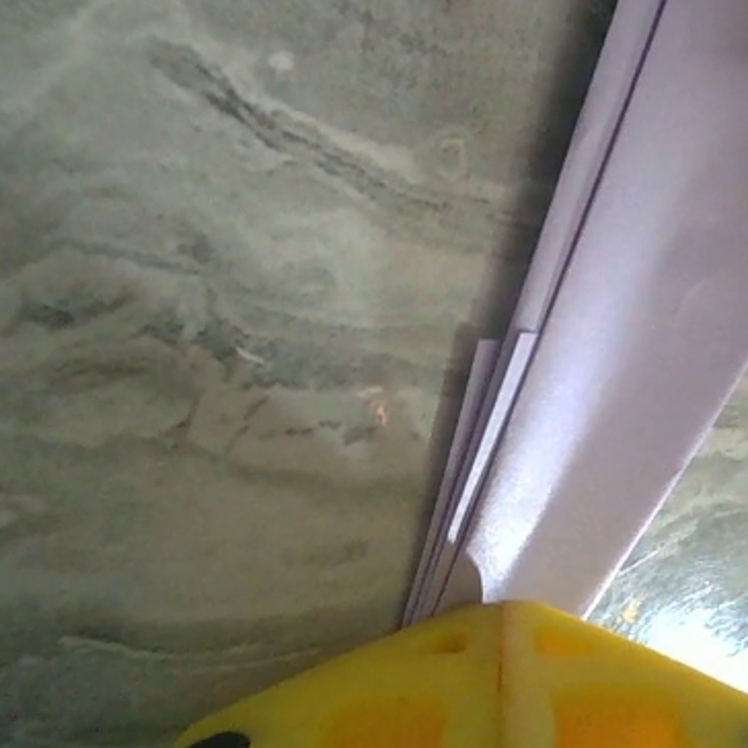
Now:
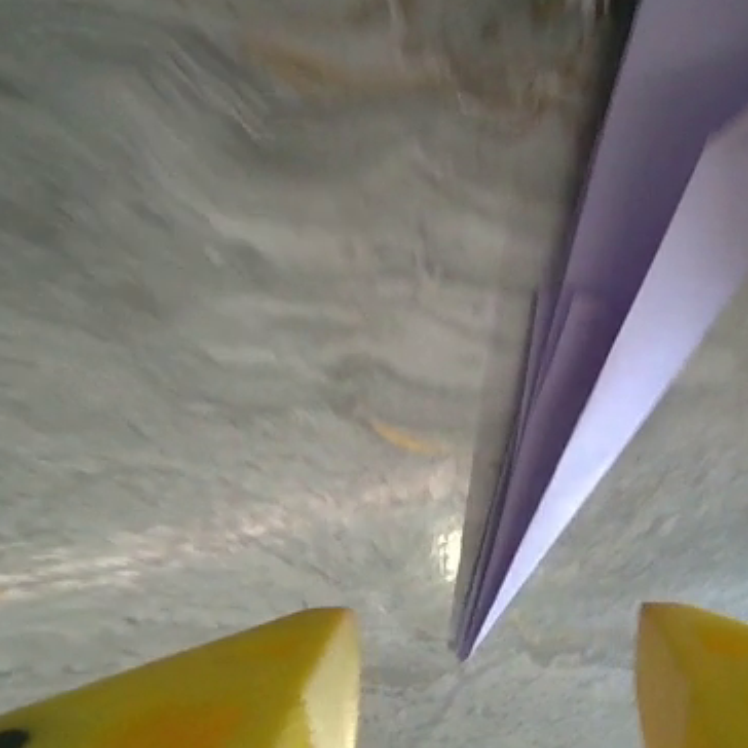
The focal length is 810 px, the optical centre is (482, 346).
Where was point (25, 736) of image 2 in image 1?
on the gripper
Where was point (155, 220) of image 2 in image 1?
out of view
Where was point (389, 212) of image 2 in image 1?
[77, 194]
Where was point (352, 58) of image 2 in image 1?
out of view
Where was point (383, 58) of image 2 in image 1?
out of view
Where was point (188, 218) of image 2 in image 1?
out of view
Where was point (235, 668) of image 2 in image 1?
on the gripper
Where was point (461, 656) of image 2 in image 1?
out of view
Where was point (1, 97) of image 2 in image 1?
out of view
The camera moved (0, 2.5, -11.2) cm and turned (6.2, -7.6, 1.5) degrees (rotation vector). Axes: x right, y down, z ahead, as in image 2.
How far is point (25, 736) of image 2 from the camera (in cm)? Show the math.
In image 1: it moves with the camera, so can't triangulate
Depth ≈ 6.3 cm
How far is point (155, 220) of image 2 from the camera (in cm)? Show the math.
In image 1: out of view, so can't triangulate
Depth ≈ 14.6 cm
